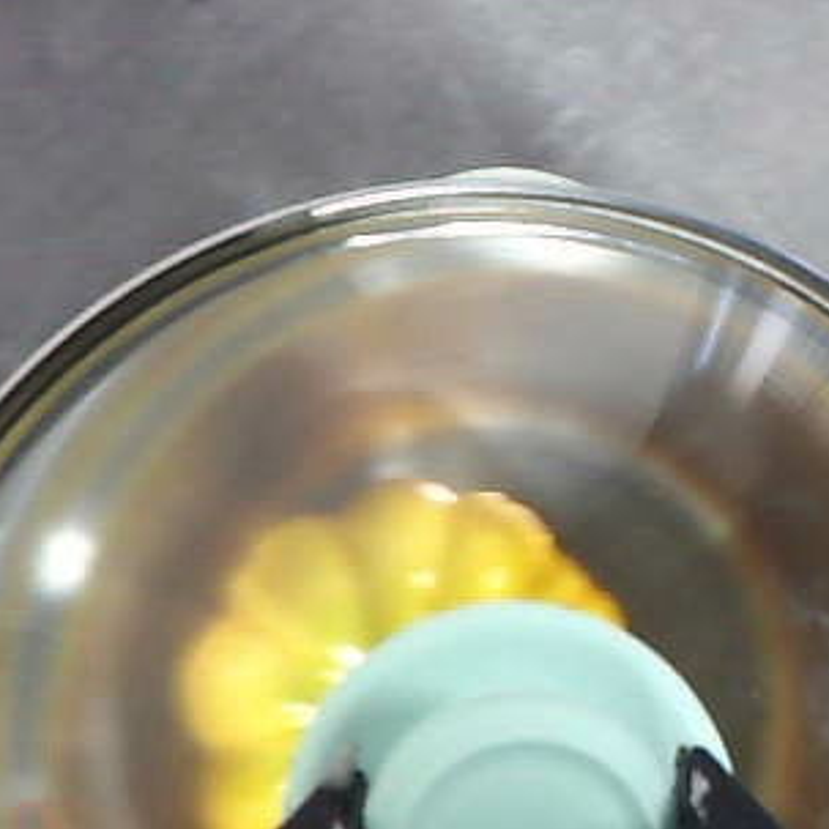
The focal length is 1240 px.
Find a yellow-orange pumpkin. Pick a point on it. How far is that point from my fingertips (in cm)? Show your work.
Where the fingertips would meet: pixel (531, 800), depth ≈ 12.3 cm
Yellow-orange pumpkin: pixel (340, 614), depth ≈ 16.5 cm
Forward = object depth - fingertip depth = 16.5 - 12.3 = 4.2 cm
Right of the fingertips ≈ -2.5 cm
Down from the fingertips ≈ -1.5 cm
Total distance = √(forward² + right² + down²) = √(4.2² + (-2.5)² + (-1.5)²) = 5.1 cm
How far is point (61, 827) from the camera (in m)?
0.155
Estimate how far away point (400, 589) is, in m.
0.166
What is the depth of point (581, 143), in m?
0.330
